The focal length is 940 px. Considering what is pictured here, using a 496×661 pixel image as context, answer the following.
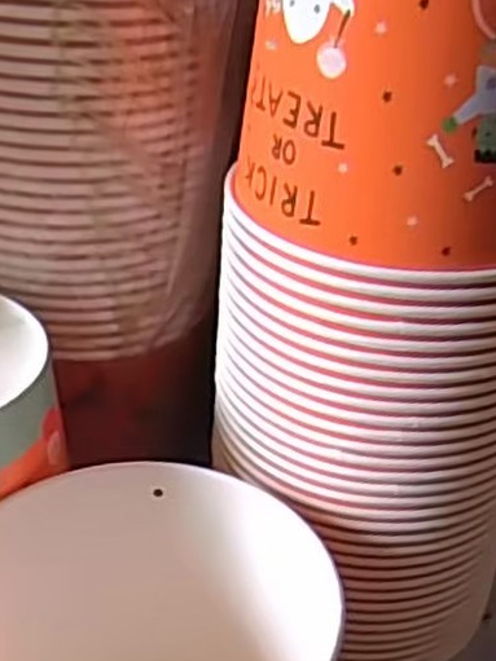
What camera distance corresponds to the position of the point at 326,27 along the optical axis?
13.71 inches

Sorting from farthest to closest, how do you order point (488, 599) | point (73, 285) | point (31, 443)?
point (488, 599), point (73, 285), point (31, 443)

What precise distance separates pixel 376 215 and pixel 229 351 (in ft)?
0.43

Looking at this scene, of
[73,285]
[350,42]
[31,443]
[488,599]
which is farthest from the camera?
[488,599]

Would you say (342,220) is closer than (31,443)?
Yes

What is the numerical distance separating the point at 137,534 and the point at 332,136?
0.21 metres

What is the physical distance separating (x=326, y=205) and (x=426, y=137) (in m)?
0.05

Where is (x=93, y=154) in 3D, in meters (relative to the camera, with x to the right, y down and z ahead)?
(-0.073, -0.083, 0.461)

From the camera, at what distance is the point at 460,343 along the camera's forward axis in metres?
0.39

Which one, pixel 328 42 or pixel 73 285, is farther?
pixel 73 285

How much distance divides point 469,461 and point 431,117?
0.17 metres

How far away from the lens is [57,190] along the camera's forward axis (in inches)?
17.88

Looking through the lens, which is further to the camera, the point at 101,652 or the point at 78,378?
the point at 78,378

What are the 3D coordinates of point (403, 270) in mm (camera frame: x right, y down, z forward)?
(61, -23, 370)

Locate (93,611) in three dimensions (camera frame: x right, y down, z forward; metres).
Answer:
(-0.076, 0.138, 0.454)

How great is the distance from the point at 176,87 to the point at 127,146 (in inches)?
1.44

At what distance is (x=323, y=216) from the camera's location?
0.37 m

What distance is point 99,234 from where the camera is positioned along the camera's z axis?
18.93 inches

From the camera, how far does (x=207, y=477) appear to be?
0.44 metres

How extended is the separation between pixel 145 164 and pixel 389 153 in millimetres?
153

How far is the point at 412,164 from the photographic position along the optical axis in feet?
1.15

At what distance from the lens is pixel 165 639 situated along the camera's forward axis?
1.512 ft

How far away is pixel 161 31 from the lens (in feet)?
1.44
